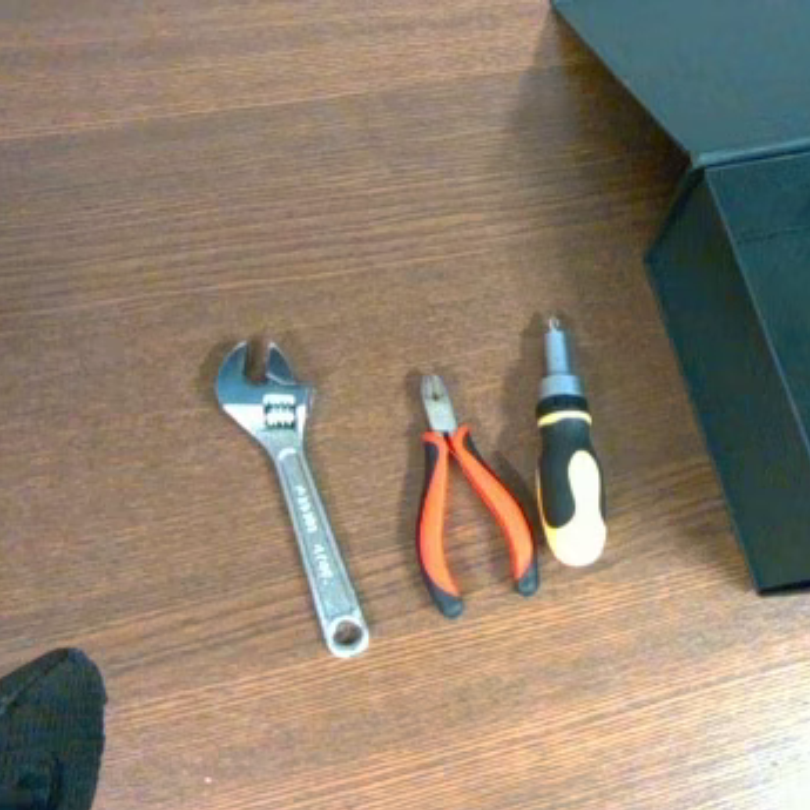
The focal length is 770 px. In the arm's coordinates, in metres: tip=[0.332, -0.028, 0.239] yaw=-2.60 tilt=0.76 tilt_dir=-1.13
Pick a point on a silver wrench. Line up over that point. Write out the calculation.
Silver wrench: pixel (297, 489)
Spot straight below the gripper: (460, 667)
Offset right in the image ≈ -0.076 m
Offset up in the image ≈ 0.075 m
Image right, in the arm's axes = (cos(yaw), sin(yaw)) = (cos(-2.60), sin(-2.60)) = (-0.857, -0.516)
Image up, in the arm's axes = (-sin(yaw), cos(yaw)) = (0.516, -0.857)
Move = offset right · image right + offset up · image up = -0.076 · (-0.857, -0.516) + 0.075 · (0.516, -0.857) = (0.104, -0.025) m
Goal = tip + move = (0.332, -0.028) + (0.104, -0.025) = (0.436, -0.053) m
Length of the move = √(0.104² + (-0.025)²) = 0.107 m
Lined up to begin with (within 0.02 m)? 0.107 ≥ 0.02, so no
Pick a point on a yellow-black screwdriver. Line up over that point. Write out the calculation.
Yellow-black screwdriver: pixel (567, 447)
Spot straight below the gripper: (460, 667)
Offset right in the image ≈ 0.043 m
Offset up in the image ≈ 0.094 m
Image right, in the arm's axes = (cos(yaw), sin(yaw)) = (cos(-2.60), sin(-2.60)) = (-0.857, -0.516)
Image up, in the arm's axes = (-sin(yaw), cos(yaw)) = (0.516, -0.857)
Move = offset right · image right + offset up · image up = 0.043 · (-0.857, -0.516) + 0.094 · (0.516, -0.857) = (0.012, -0.103) m
Goal = tip + move = (0.332, -0.028) + (0.012, -0.103) = (0.344, -0.131) m
Length of the move = √(0.012² + (-0.103)²) = 0.104 m
Lined up to begin with (within 0.02 m)? 0.104 ≥ 0.02, so no
